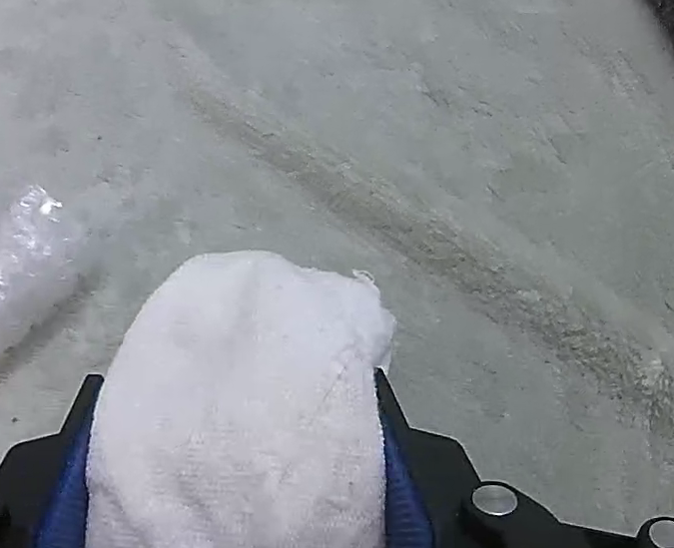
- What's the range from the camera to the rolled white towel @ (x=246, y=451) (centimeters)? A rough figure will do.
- Approximately 9 cm.
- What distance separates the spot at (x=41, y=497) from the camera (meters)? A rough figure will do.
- Approximately 0.07 m.
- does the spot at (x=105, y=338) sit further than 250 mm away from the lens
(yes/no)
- No.
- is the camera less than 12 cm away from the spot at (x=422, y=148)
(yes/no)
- No.
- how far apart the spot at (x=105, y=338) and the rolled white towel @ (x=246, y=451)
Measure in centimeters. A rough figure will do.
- Approximately 9 cm.
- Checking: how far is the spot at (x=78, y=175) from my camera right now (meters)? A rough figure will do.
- Approximately 0.20 m.
